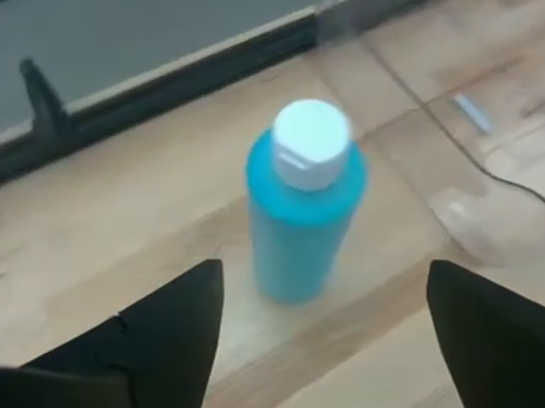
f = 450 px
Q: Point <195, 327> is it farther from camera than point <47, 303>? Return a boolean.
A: false
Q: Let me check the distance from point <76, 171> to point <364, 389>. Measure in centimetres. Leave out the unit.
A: 25.2
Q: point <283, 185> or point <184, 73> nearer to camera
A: point <283, 185>
